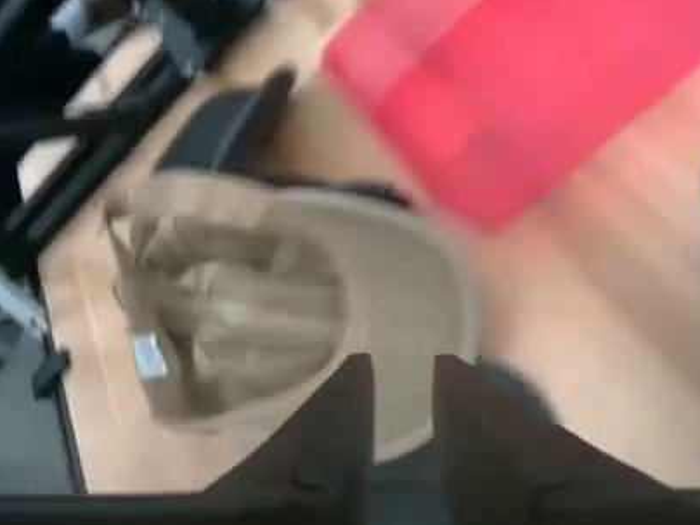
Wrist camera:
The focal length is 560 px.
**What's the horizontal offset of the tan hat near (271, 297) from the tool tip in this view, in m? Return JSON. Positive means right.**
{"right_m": -0.065}

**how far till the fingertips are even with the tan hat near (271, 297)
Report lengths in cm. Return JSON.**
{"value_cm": 25.5}

